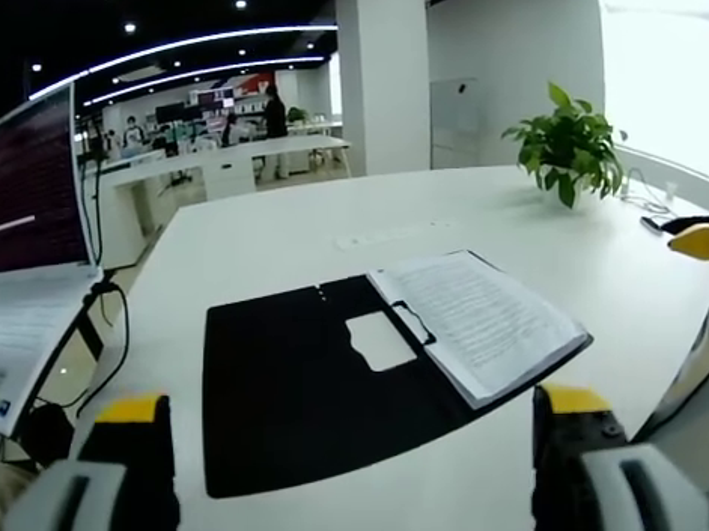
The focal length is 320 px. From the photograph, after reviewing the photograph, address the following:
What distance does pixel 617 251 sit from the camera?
55.3cm

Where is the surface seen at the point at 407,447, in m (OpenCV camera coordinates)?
(0.049, 0.170, 0.258)

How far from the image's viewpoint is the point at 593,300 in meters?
0.417

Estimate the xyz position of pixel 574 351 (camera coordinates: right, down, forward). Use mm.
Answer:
(287, 116, 332)

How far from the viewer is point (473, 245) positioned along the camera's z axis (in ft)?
2.034

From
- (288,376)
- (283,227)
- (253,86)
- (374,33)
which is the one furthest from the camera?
(253,86)

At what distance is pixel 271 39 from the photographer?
491.6cm

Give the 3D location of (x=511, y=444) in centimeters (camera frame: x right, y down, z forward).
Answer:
(14.9, 17.3, 24.1)

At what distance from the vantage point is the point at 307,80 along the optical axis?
596.2 cm

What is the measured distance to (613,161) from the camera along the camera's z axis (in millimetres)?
662

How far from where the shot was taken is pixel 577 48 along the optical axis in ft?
5.342

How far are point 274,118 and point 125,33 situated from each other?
9.029 ft

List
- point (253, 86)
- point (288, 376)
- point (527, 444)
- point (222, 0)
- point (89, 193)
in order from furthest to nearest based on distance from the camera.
1. point (253, 86)
2. point (222, 0)
3. point (89, 193)
4. point (288, 376)
5. point (527, 444)

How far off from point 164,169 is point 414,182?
82.46 inches

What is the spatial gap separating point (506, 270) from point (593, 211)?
59.8cm

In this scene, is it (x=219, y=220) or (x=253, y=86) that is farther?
(x=253, y=86)

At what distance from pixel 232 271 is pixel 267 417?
351mm

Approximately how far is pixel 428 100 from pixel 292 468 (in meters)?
3.246

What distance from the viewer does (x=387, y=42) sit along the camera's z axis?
2399 mm

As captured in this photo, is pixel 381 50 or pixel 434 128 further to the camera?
pixel 434 128

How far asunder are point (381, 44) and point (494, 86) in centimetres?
123.7

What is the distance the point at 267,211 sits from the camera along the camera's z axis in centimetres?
90.2
